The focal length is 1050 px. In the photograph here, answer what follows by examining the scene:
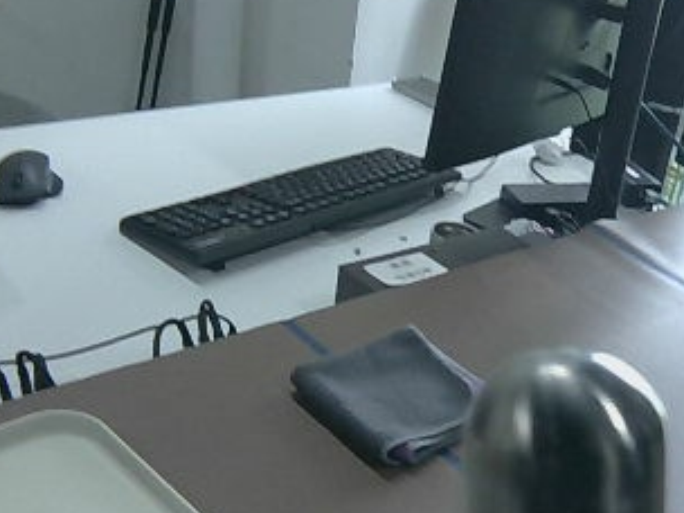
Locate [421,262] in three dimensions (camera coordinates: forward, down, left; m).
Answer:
(1.062, 0.006, -0.081)

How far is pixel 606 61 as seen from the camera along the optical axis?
4.251ft

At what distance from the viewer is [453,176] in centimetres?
142.5

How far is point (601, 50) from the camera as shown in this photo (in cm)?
127.3

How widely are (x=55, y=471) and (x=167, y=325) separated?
240 mm

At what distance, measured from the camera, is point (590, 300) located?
967 mm

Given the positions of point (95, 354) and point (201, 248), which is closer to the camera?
point (95, 354)

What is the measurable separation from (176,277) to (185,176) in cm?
26.5

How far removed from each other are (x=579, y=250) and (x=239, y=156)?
55.5cm

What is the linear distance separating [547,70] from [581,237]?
221mm

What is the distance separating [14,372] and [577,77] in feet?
2.421

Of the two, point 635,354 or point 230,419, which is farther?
point 635,354

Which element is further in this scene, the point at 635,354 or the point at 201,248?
the point at 201,248

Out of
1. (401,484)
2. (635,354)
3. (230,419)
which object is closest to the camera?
(401,484)

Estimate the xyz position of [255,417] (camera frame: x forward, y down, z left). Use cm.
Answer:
(75.5, 11.5, 6.1)

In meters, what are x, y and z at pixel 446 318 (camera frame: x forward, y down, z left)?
(0.909, 0.054, -0.091)

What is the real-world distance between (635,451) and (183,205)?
115.3cm

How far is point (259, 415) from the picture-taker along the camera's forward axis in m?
0.756

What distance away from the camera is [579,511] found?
100mm

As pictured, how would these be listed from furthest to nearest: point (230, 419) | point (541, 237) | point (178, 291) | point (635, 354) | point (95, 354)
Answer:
1. point (541, 237)
2. point (178, 291)
3. point (95, 354)
4. point (635, 354)
5. point (230, 419)

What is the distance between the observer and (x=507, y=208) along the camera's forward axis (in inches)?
53.98

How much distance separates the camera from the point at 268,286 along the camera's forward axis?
44.48 inches

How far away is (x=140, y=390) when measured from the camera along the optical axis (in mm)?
771
